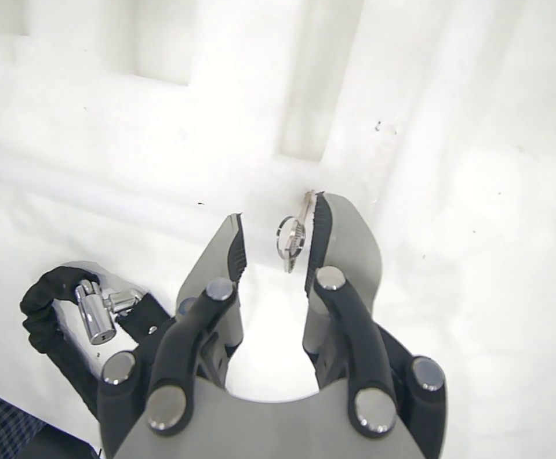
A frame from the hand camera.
1. Checking: how far is the surface at 497,293 from my camera right now?
1) 272 mm
2) 423 mm
3) 175 mm
4) 113 mm
3)
2. Quick one: depth of the surface at 215,41?
1) 81 mm
2) 125 mm
2)
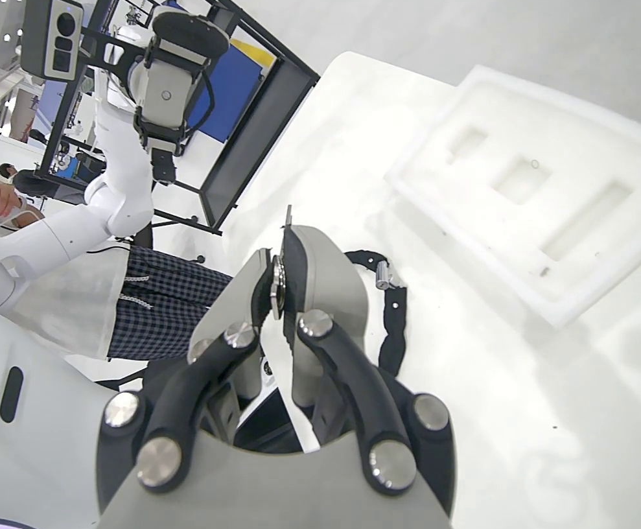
3. Checking: how far is the surface at 160,62 from my camera right now?
1) 252 mm
2) 144 mm
1)
4. Quick one: depth of the surface at 352,173?
1) 2076 mm
2) 608 mm
3) 1123 mm
4) 329 mm
2)
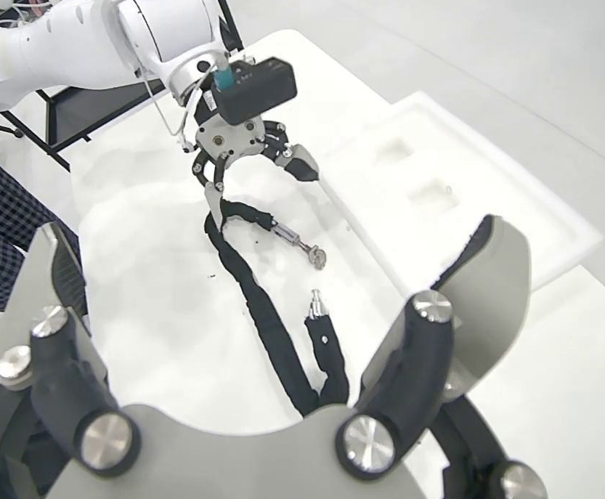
5. Checking: how far is the surface at 480,357 from my camera right now?
1) 192 mm
2) 88 mm
2)
6. Quick one: depth of the surface at 530,460?
1) 365 mm
2) 182 mm
3) 730 mm
1)
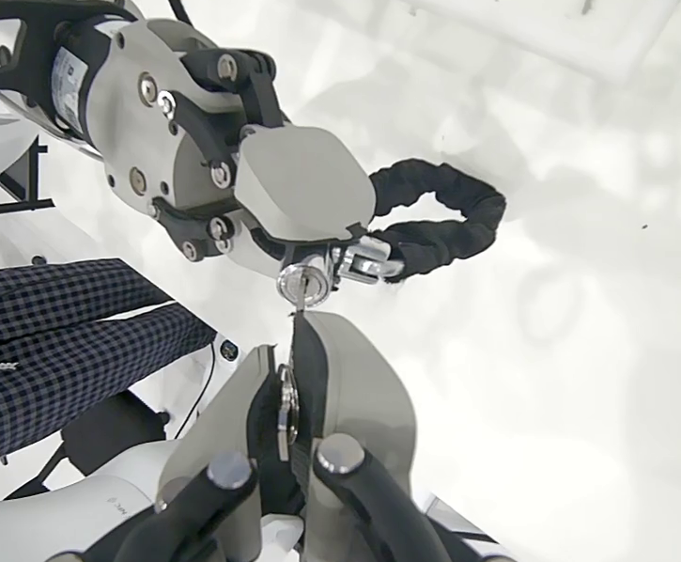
7. Checking: how far is the surface at 332,65 from my camera right now?
1) 152 mm
2) 455 mm
3) 88 mm
4) 263 mm
2)
8. Quick one: depth of the surface at 603,520?
1) 419 mm
2) 134 mm
3) 237 mm
1)
